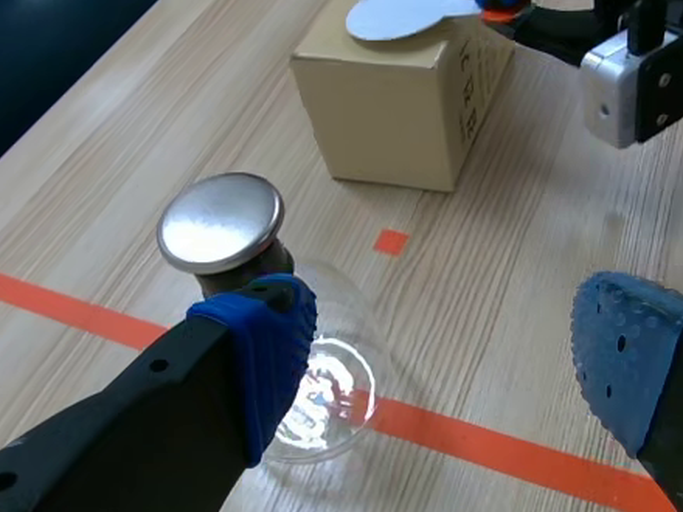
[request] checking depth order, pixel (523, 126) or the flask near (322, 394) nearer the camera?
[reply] the flask near (322, 394)
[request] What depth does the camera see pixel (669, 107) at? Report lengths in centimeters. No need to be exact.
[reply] 26 centimeters
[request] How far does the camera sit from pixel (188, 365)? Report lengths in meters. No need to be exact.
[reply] 0.10 meters
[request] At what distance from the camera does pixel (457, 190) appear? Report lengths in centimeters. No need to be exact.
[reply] 42 centimeters
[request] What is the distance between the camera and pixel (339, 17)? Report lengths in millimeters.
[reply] 390 millimeters
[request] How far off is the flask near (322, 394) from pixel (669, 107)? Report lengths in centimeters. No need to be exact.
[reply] 23 centimeters
